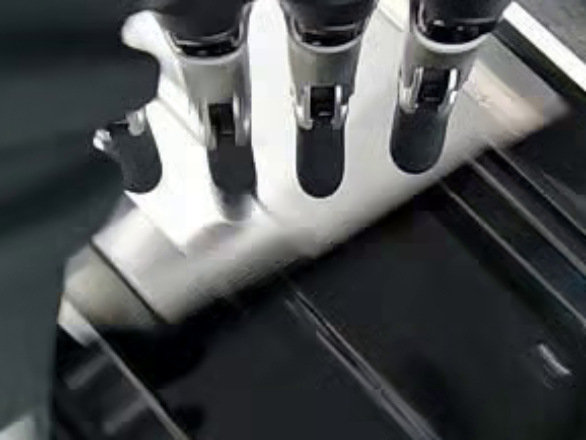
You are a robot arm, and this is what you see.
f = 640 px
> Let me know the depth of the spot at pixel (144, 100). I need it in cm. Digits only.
6.7
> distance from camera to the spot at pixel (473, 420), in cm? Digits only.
20.1
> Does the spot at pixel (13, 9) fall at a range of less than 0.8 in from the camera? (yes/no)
No.
